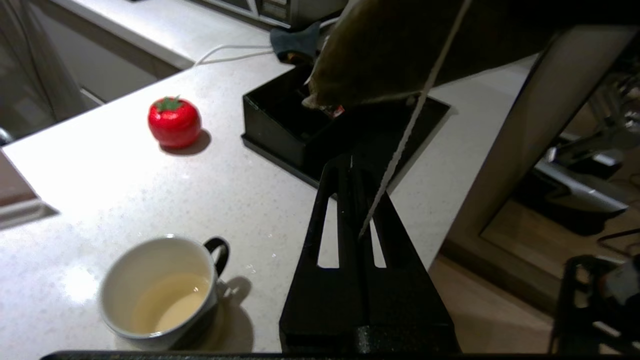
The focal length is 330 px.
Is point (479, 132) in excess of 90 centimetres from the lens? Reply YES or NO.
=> NO.
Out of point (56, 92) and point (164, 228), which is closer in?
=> Point (164, 228).
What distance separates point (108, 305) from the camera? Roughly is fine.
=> 26 centimetres.
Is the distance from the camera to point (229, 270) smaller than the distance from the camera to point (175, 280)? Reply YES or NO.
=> NO.
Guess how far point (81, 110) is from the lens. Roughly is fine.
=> 142 centimetres.
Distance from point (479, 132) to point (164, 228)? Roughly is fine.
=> 57 centimetres.
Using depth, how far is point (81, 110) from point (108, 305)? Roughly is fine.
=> 152 centimetres.
